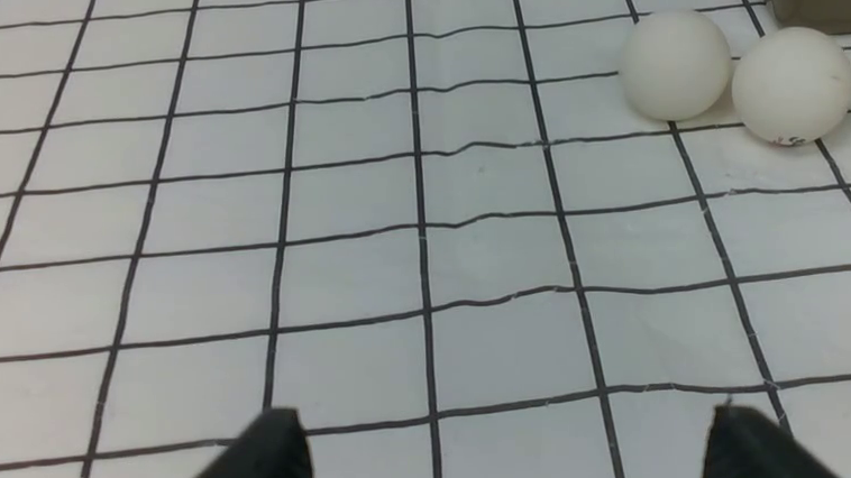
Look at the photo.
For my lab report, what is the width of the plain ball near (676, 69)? 4.0 centimetres
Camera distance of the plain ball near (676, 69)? 36.1 centimetres
